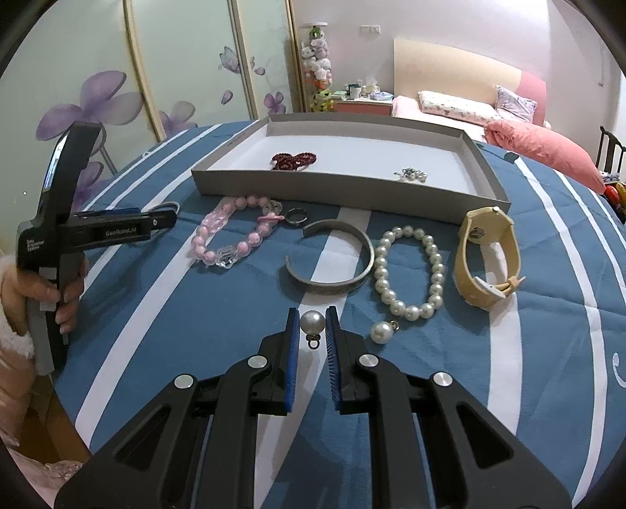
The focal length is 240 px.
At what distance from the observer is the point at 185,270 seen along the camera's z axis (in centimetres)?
18.6

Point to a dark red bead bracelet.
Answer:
(294,159)

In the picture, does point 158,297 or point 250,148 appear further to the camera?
point 250,148

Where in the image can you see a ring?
(295, 216)

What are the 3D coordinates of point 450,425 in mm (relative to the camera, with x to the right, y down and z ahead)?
(34, 42, 41)

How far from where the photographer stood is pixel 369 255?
174 mm

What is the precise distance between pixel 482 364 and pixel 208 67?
5.006 ft

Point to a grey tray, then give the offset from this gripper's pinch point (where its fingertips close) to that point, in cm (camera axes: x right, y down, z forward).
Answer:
[333,195], offset (1.7, -8.9, 8.0)

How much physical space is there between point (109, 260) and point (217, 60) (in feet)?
4.534

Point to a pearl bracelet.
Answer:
(409, 269)

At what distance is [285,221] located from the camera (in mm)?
212

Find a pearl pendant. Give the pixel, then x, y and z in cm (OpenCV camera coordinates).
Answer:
[312,322], at (0.0, 3.3, 11.6)

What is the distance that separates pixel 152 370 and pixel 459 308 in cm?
21.4

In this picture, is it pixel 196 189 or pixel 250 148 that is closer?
pixel 196 189

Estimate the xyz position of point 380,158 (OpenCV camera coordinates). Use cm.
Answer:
(8.5, -12.1, 28.0)

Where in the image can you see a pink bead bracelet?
[234, 239]

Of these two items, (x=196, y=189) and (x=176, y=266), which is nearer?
(x=176, y=266)

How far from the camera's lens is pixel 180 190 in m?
0.286

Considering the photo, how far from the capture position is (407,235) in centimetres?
18.3

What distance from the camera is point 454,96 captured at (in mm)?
1410

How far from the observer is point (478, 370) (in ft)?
0.350

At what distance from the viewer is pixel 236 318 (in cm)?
15.2
